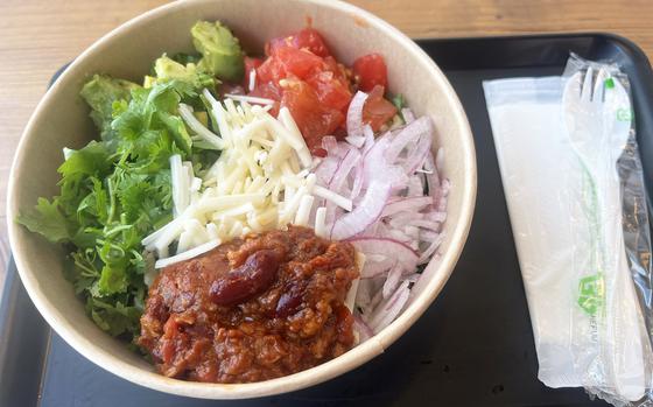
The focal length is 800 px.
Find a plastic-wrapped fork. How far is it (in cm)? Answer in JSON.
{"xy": [605, 217], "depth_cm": 32.3}
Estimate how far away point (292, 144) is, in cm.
30.3
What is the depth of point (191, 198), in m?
0.29
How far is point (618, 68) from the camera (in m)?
0.36
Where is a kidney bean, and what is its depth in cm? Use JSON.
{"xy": [246, 279], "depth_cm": 26.4}
